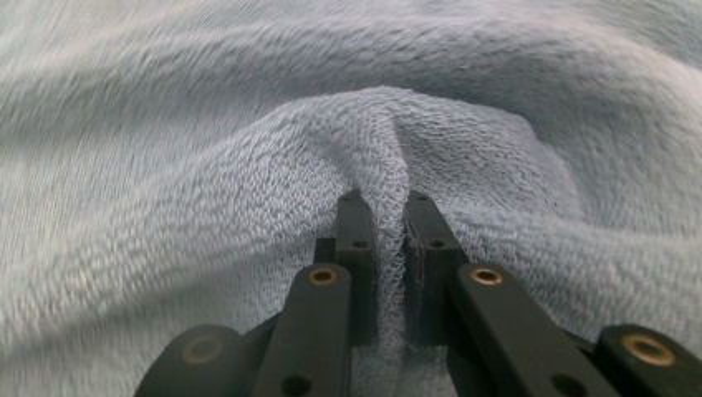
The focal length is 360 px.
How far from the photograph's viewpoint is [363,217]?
0.093m

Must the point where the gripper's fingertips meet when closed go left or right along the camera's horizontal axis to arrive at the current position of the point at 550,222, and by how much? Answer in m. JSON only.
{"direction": "right", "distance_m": 0.047}

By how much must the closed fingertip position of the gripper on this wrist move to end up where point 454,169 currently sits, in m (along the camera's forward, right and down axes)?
(0.005, 0.025, -0.018)

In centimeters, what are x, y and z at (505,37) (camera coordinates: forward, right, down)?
(11.4, 5.0, -5.2)

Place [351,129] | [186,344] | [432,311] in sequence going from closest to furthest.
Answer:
[186,344] → [432,311] → [351,129]

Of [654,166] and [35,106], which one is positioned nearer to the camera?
[654,166]

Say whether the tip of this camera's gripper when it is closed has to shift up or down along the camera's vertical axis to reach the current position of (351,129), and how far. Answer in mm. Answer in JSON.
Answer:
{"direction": "up", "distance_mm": 30}

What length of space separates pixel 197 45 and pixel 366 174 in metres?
0.090

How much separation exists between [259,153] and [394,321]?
0.214 feet

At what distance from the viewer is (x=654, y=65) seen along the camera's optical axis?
0.355 ft

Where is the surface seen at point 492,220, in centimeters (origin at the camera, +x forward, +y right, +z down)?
(10.2, 4.0, 0.6)

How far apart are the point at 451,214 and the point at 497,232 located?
0.56 inches

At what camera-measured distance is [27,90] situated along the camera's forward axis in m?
0.146

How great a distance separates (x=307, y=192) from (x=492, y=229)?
56 millimetres

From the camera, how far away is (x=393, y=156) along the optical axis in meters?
0.110

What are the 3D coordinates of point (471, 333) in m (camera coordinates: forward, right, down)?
(0.064, 0.022, 0.024)

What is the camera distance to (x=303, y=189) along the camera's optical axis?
11.4 cm

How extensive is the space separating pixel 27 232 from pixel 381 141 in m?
0.126

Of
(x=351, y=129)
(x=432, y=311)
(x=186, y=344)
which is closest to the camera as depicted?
(x=186, y=344)

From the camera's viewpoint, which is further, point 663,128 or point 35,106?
point 35,106

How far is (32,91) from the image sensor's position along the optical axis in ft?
0.479

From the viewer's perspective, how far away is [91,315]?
10.0 cm

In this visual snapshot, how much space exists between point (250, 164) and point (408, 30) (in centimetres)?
7.0

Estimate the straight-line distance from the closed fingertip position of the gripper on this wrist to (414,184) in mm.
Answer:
20

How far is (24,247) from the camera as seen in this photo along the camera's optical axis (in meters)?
0.118

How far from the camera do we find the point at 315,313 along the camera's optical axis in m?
0.062
